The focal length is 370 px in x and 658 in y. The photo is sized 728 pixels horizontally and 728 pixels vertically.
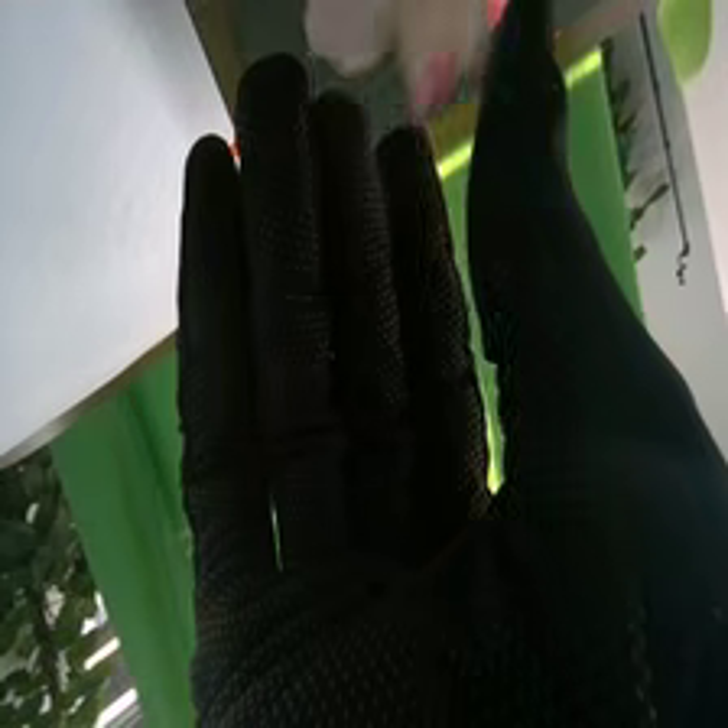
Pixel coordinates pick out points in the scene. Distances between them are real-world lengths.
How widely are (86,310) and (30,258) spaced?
59 mm

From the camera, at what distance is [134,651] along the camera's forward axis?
1.159 metres

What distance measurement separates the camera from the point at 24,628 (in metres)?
2.238

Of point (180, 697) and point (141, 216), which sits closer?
point (141, 216)

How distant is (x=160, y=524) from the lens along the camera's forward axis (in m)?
1.202

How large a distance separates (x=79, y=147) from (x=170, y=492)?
1.238m

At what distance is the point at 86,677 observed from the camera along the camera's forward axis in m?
2.437

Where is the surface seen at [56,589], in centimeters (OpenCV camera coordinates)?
(-198.3, 82.1, 232.4)

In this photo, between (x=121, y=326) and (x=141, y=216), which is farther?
(x=121, y=326)

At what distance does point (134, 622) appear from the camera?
1.162m

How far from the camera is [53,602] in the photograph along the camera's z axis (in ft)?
7.643

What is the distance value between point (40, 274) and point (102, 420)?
46.76 inches

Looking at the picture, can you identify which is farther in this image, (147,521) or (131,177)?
(147,521)

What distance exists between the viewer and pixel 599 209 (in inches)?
52.64

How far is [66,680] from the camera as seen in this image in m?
2.366

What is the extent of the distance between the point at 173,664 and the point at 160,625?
0.083m

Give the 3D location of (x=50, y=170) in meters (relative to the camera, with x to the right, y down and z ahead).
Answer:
(-0.126, -0.043, 0.145)
